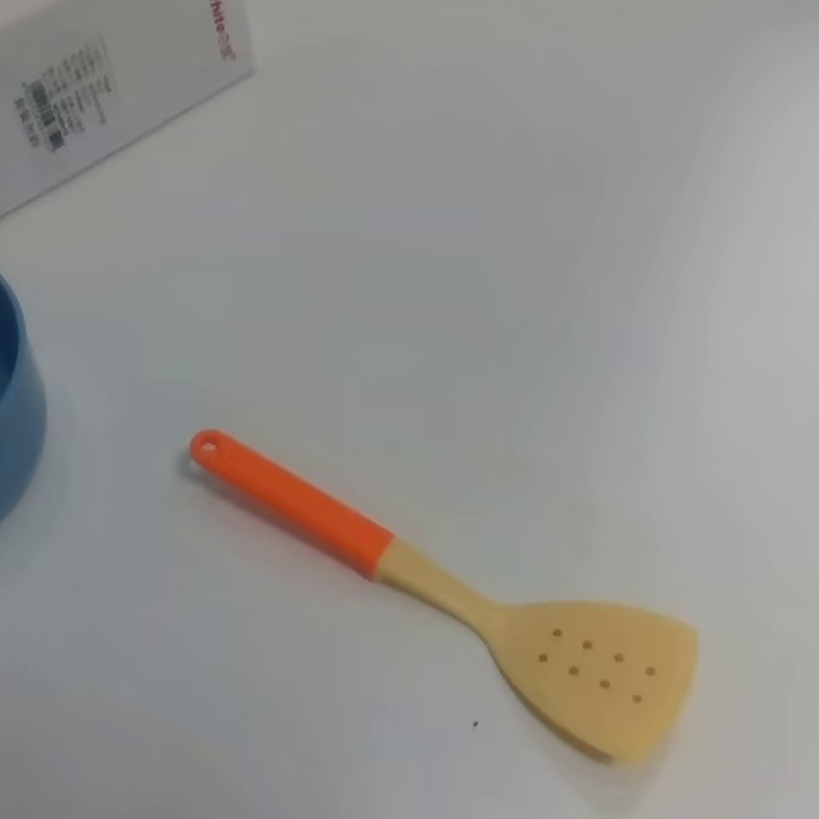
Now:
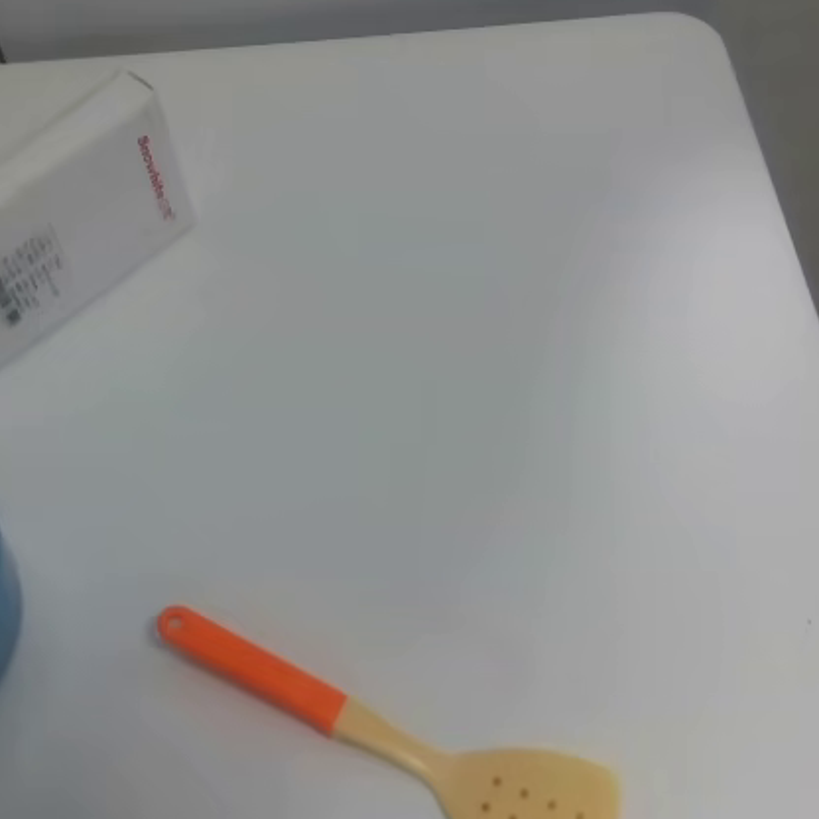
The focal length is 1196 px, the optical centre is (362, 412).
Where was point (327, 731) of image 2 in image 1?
[369, 573]
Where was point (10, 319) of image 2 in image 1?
[52, 141]
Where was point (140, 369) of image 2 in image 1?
[187, 207]
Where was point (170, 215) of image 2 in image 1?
[229, 54]
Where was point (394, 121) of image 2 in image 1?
out of view
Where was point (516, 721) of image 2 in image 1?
[580, 576]
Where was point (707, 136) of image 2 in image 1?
[809, 15]
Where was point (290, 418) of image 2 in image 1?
[345, 263]
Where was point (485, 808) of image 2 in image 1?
[542, 659]
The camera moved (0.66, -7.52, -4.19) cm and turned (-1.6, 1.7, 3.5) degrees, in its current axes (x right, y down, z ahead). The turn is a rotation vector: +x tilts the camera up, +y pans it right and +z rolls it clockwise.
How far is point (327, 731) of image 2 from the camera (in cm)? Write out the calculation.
In image 1: (369, 573)
Lens distortion: small
Without the rotation = (369, 573) rotated by (1.6, -1.7, -3.5) degrees = (342, 540)
Shift in y = 540 − 731 = -191 px
Pixels from centre = 540 − 412 = 128 px
Depth = (focal length × move down − pixels from centre × move ahead) / shift = (1196 × (-7.52) − 128 × (-4.19)) / (-191) = (-8993.92 − (-536.32)) / (-191) = -8457.6 / (-191) = 44.3 cm
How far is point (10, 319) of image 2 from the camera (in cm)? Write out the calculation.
In image 1: (52, 141)
Lens distortion: small
Without the rotation = (52, 141) rotated by (1.6, -1.7, -3.5) degrees = (-6, 124)
Shift in y = 124 − 319 = -195 px
Pixels from centre = 124 − 412 = -288 px
Depth = (focal length × move down − pixels from centre × move ahead) / shift = (1196 × (-7.52) − (-288) × (-4.19)) / (-195) = (-8993.92 − 1206.72) / (-195) = -10200.64 / (-195) = 52.3 cm
